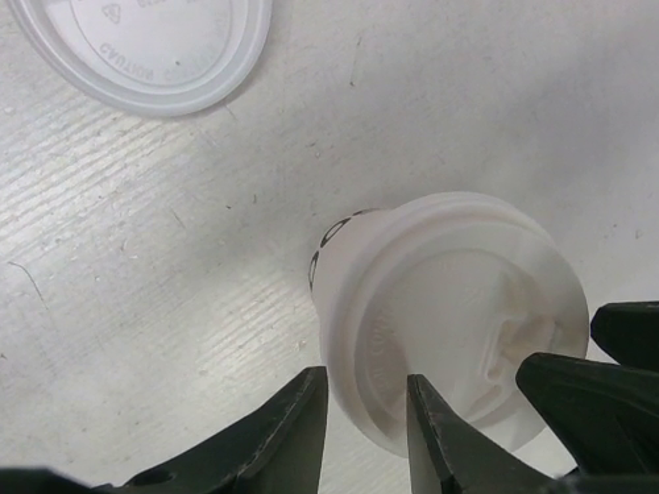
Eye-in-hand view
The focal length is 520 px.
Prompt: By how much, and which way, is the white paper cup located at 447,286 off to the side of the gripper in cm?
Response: Right: 2.4 cm

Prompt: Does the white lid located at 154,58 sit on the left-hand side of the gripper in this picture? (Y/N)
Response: Y

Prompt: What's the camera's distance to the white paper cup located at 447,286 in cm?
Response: Roughly 15.2 cm

